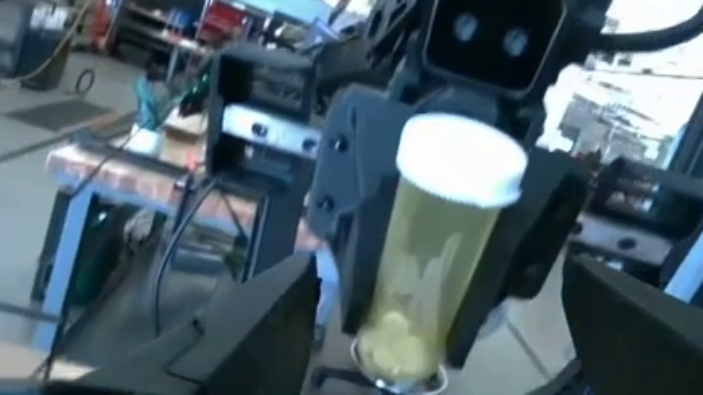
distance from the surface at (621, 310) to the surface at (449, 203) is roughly 6.0cm
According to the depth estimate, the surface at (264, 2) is 468.4cm from the camera.
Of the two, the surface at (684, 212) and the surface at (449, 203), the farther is the surface at (684, 212).
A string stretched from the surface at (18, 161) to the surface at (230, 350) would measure 386.9cm.
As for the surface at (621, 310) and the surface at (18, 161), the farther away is the surface at (18, 161).
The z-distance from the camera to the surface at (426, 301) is 14.7cm.
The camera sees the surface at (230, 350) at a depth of 6.6cm.
